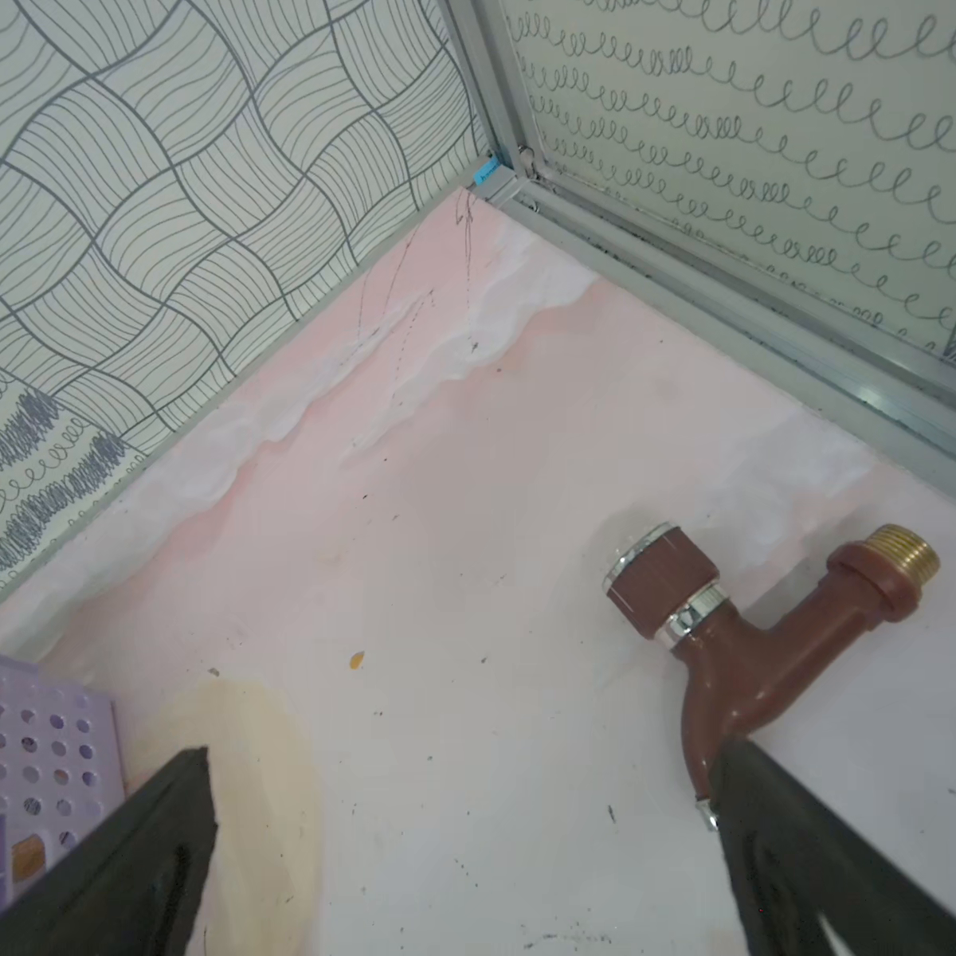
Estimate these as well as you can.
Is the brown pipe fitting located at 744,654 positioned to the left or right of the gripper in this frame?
right
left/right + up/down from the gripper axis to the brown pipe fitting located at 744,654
right 0.096 meters and down 0.046 meters
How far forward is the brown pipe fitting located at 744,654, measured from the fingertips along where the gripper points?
0.074 meters
